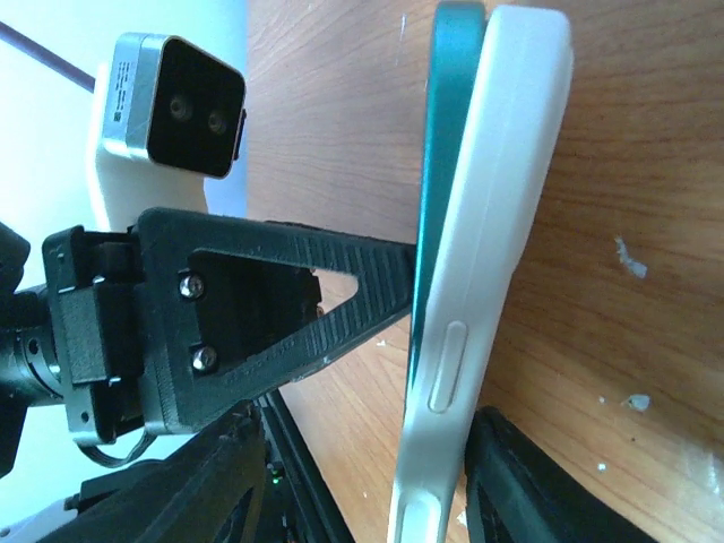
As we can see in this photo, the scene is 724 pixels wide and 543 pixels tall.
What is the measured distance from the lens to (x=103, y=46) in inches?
18.62

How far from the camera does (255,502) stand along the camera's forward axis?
3.52 inches

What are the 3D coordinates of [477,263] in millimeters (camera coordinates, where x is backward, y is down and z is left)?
(-73, -1, -19)

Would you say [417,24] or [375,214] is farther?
[375,214]

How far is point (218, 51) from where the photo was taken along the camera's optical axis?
20.37 inches

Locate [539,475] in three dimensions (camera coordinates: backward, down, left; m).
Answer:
(-0.064, 0.030, -0.026)

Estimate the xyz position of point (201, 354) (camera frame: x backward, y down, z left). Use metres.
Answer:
(-0.123, 0.024, 0.044)

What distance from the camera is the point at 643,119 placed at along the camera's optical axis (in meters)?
0.092

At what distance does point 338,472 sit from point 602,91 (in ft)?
0.835

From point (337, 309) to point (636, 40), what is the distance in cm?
9.0

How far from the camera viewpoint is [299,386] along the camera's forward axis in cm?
34.9

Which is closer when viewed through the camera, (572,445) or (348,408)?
(572,445)

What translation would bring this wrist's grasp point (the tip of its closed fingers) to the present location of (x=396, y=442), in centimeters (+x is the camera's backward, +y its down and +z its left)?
(-10.8, 4.7, -1.5)

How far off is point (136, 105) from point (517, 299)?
0.438 ft

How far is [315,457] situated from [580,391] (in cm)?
25.4

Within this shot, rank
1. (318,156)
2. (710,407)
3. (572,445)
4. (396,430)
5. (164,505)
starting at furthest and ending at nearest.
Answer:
(318,156) → (396,430) → (572,445) → (710,407) → (164,505)

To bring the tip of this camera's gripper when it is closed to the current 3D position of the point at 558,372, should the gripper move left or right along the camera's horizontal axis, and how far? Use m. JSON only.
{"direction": "right", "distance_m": 0.050}

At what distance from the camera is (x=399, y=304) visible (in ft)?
0.371

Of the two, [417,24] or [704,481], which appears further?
[417,24]

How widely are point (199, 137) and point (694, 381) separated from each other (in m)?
0.160

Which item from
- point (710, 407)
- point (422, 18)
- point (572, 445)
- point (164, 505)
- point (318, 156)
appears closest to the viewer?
point (164, 505)

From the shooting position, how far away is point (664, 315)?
9.0 centimetres

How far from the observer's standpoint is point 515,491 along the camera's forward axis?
68mm

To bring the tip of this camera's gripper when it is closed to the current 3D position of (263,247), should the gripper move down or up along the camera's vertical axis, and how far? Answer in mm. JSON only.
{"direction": "up", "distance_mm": 39}

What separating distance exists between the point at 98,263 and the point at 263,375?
0.190ft

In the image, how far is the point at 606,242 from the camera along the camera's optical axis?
0.331 feet

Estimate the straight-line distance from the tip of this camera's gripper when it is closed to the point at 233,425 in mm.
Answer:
30
